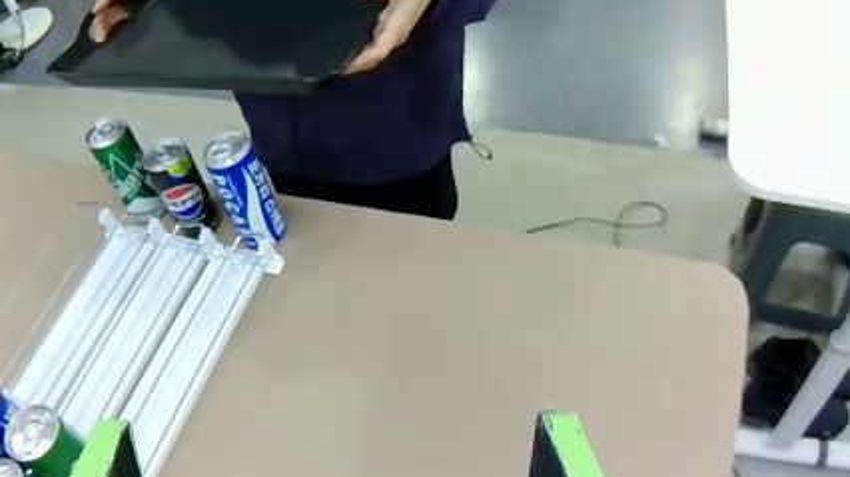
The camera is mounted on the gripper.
Could a parallel gripper set to 10 cm close around the blue can at (238, 174)? Return a boolean.
True

